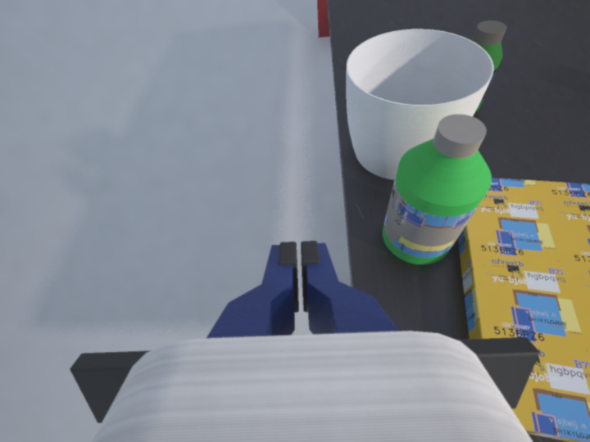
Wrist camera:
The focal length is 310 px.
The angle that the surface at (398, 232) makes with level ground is 90 degrees.
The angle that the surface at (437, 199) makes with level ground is 53 degrees.
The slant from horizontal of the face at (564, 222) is 0 degrees.
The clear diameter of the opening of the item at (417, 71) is 133 millimetres.
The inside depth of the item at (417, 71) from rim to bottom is 107 millimetres.
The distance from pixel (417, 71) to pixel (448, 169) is 215 millimetres.
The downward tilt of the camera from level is 55 degrees.
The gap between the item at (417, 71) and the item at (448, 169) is 27 millimetres.
